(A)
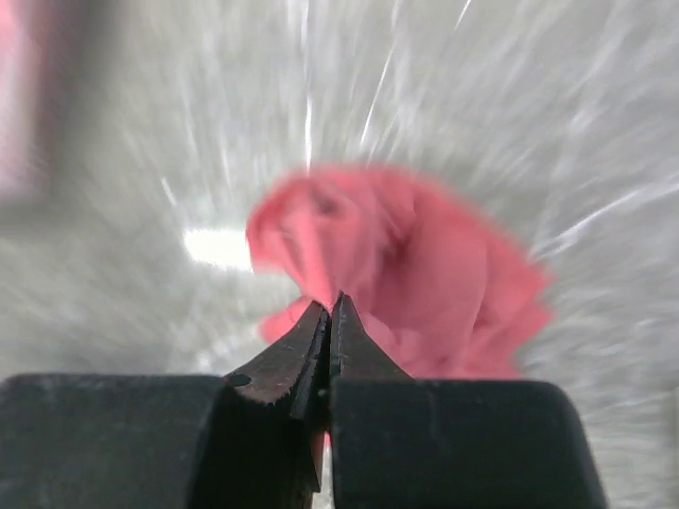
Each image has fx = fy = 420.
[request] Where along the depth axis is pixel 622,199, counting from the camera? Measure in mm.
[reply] About 401 mm
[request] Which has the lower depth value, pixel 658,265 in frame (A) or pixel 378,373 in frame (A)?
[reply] Pixel 378,373 in frame (A)
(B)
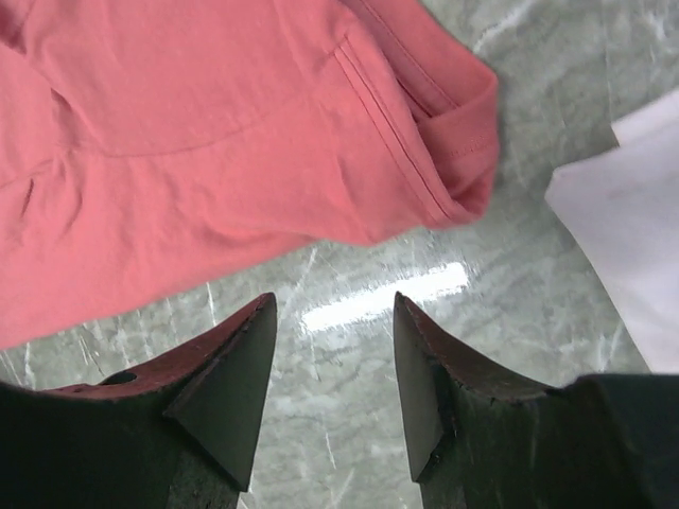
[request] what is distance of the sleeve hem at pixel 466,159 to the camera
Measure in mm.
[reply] About 174 mm
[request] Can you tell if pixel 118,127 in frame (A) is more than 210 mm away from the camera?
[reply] Yes
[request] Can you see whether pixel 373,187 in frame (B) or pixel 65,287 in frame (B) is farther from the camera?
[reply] Pixel 65,287 in frame (B)
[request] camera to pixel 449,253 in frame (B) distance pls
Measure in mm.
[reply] About 206 mm
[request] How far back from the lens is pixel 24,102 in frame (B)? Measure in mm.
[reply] About 288 mm
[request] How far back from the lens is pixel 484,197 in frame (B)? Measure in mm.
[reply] About 180 mm
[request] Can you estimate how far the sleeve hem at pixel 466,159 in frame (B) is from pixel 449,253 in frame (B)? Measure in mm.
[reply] About 51 mm
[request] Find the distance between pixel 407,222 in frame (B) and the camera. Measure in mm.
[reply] About 179 mm
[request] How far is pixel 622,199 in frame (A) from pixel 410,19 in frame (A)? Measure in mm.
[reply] About 283 mm
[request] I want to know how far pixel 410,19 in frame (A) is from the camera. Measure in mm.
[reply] About 440 mm
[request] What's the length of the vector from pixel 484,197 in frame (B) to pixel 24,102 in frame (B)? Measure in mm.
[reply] About 315 mm
